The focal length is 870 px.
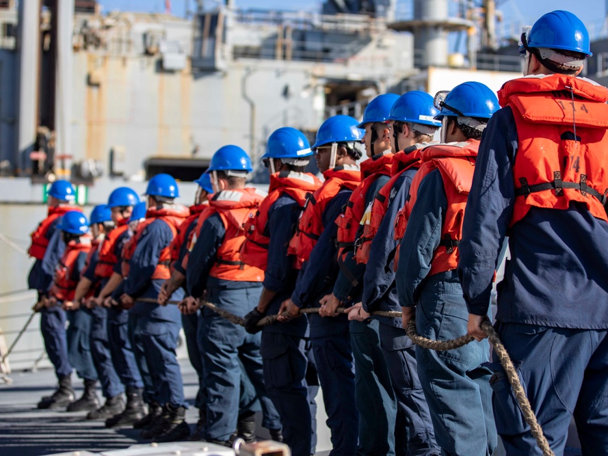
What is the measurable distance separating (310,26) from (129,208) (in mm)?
12905

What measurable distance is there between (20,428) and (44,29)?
487 inches

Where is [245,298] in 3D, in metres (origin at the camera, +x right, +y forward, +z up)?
(-0.44, 6.54, -0.53)

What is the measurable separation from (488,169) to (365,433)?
212cm

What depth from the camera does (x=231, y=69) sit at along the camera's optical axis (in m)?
19.1

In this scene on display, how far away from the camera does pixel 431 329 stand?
383 centimetres

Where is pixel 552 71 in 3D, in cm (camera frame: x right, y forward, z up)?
(95, 333, 60)

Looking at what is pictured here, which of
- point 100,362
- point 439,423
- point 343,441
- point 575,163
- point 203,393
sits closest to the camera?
point 575,163

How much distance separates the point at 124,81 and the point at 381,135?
14313 mm

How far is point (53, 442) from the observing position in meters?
7.61

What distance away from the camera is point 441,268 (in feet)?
12.6

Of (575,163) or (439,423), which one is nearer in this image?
(575,163)

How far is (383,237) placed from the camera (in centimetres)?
432

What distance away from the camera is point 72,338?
33.0 feet

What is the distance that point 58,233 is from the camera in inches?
409

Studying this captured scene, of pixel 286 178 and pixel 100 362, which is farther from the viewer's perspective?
pixel 100 362

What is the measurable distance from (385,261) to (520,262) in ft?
4.17

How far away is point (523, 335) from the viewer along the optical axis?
307cm

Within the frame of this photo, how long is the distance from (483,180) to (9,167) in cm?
1596

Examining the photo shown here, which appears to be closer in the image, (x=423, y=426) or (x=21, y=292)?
(x=423, y=426)

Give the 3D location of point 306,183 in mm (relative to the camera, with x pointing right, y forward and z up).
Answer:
(19, 5922, 302)

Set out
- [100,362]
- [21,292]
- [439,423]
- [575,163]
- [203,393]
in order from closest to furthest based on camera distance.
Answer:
[575,163] < [439,423] < [203,393] < [100,362] < [21,292]

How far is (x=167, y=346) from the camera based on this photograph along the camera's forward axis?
305 inches
